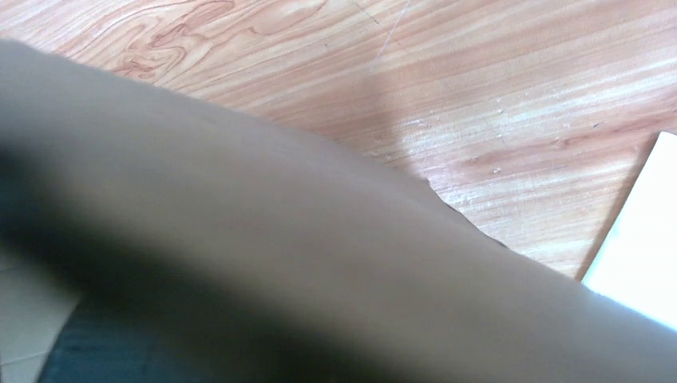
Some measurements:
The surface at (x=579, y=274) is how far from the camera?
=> 165 mm.
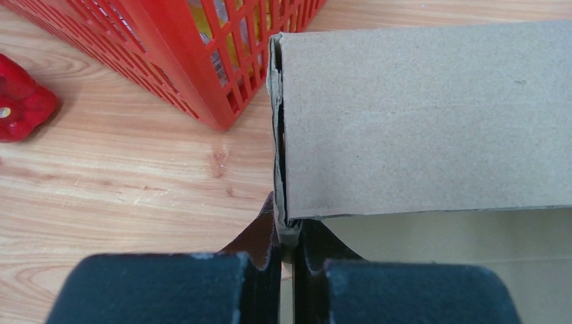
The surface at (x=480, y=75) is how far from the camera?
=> 92 mm.
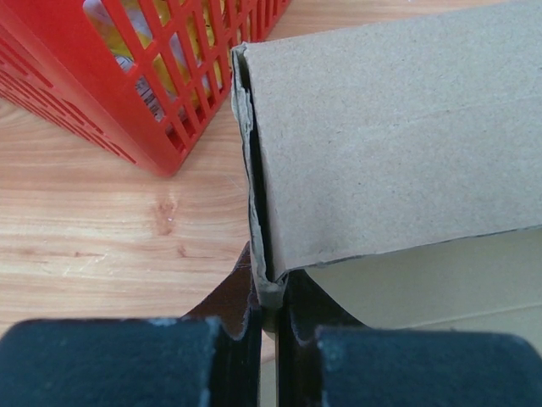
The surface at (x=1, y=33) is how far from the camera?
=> 124 mm.
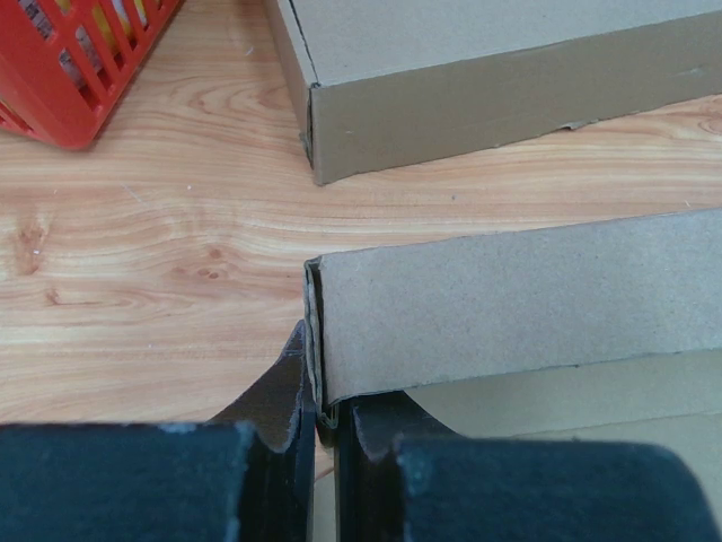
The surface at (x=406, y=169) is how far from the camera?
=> 258 mm.
